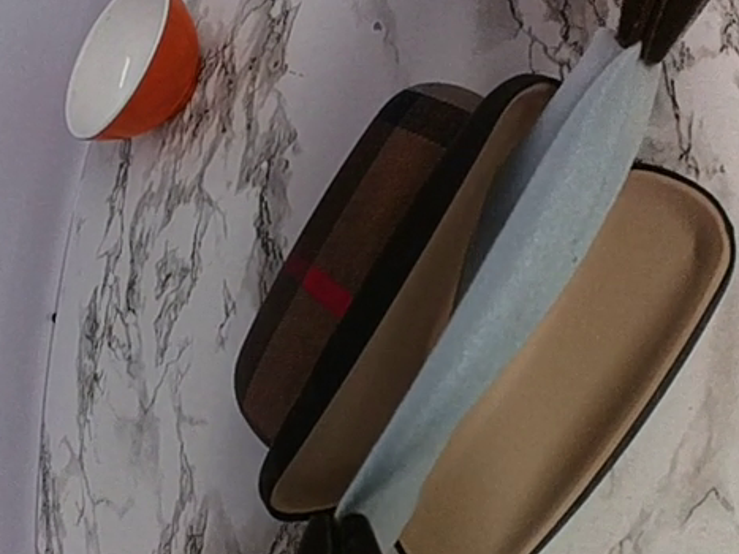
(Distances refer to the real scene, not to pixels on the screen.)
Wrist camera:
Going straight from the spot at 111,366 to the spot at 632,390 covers 0.313 m.
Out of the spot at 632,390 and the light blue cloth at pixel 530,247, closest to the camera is the light blue cloth at pixel 530,247.
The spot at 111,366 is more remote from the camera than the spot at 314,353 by 0.141 m.
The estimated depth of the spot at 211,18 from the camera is 0.334 m.
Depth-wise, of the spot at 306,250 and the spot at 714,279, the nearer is the spot at 714,279.
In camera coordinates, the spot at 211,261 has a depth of 0.289 m.
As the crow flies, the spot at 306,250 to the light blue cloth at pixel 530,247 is 0.116 m.
